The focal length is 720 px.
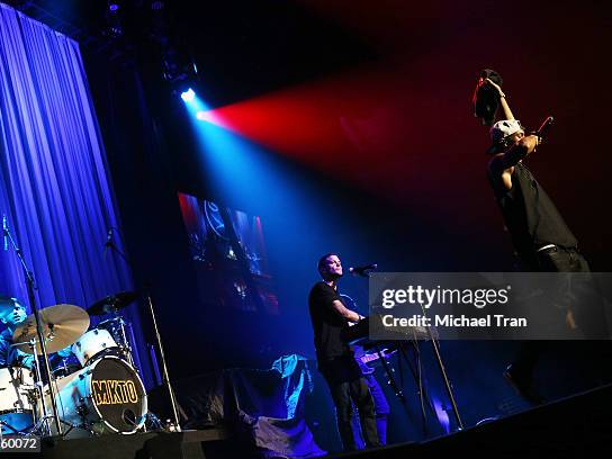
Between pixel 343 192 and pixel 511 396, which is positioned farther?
pixel 343 192

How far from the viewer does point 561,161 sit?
8355mm

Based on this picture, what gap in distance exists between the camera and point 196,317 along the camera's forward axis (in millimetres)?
8947

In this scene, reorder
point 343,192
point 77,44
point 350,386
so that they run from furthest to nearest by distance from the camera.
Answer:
point 343,192
point 77,44
point 350,386

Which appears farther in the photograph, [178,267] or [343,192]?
[343,192]

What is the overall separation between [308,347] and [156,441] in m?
5.88

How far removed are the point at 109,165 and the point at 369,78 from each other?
12.1 feet

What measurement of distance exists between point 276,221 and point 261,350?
2.19 m

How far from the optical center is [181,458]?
14.6 feet

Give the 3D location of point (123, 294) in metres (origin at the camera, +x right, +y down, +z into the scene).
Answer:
(-1.50, 0.53, 5.89)

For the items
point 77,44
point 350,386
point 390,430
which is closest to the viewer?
point 350,386

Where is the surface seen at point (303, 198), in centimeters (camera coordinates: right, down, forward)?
(-4, -47, 1097)

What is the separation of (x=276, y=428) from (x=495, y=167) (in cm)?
385

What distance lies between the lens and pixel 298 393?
24.9 feet

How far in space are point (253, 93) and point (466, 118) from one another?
332 centimetres

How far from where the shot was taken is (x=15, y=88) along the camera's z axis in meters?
7.50

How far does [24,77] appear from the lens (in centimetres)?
772

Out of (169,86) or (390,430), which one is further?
(169,86)

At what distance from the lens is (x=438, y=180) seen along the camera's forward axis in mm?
9638

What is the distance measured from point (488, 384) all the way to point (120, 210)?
4.79 meters

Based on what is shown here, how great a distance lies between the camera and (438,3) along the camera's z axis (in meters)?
8.58

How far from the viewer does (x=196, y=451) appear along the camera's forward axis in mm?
4700

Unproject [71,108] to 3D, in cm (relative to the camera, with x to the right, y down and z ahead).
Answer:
(-270, -139, 827)
